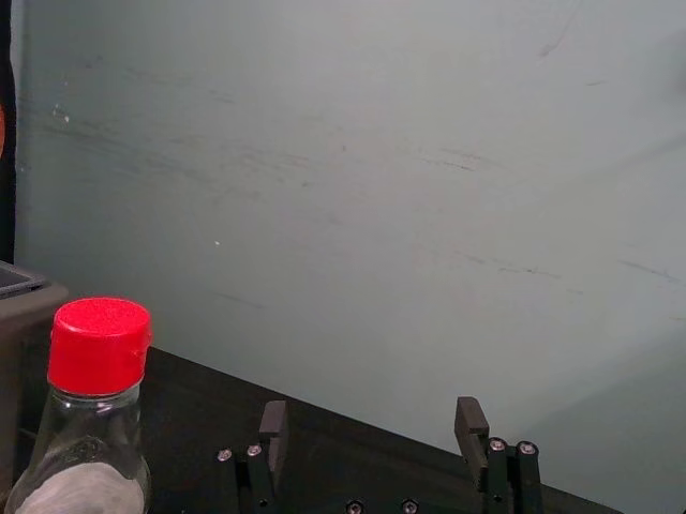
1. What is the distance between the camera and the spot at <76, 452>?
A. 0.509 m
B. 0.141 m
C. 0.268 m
B
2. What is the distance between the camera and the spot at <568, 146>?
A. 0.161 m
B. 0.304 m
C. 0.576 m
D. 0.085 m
C
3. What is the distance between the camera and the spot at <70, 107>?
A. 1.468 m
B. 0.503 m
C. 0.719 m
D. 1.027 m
C
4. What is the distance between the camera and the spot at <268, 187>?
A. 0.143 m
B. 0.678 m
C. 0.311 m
B
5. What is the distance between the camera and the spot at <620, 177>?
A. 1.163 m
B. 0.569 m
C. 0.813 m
B
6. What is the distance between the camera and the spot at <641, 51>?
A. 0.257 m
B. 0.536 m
B
